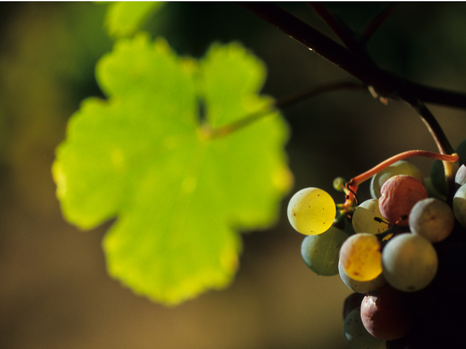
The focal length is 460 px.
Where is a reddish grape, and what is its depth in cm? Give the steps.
Position in the image: (385, 314)
Edge pixels: (373, 290), (397, 338)
Apparent size = √((397 - 373)² + (338 - 290)²) = 54 px
True size ≈ 1.3 cm
Depth = focal length × true size / apparent size = 460 × 1.3 / 54 = 11.1 cm
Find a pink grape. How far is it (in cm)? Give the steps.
Position in the image: (400, 198)
Edge pixels: (387, 219), (413, 177)
Apparent size = √((413 - 387)² + (219 - 177)²) = 49 px
True size ≈ 1.2 cm
Depth = focal length × true size / apparent size = 460 × 1.2 / 49 = 11.3 cm
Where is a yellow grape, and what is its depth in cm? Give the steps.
Position in the image: (311, 211)
Edge pixels: (289, 218), (334, 203)
Apparent size = √((334 - 289)² + (218 - 203)²) = 47 px
True size ≈ 1.3 cm
Depth = focal length × true size / apparent size = 460 × 1.3 / 47 = 12.7 cm
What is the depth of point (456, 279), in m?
0.108
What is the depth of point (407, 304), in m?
0.118
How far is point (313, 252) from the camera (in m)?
0.128
